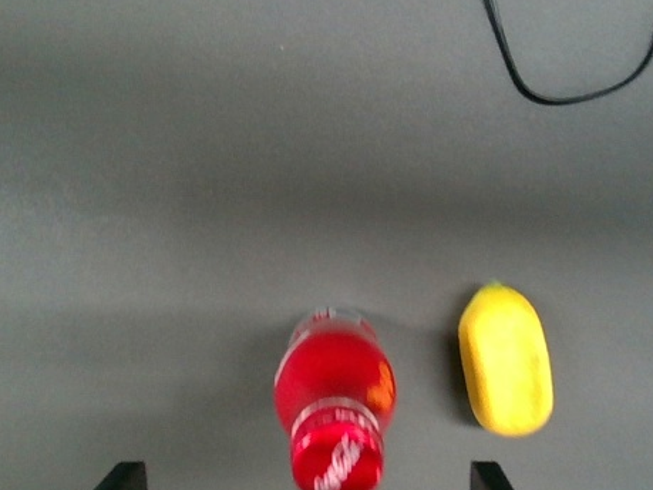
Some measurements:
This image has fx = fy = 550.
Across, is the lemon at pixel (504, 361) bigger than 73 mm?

No.

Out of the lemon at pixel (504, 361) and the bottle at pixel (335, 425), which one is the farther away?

The lemon.

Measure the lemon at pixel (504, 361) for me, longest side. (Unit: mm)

87 mm.

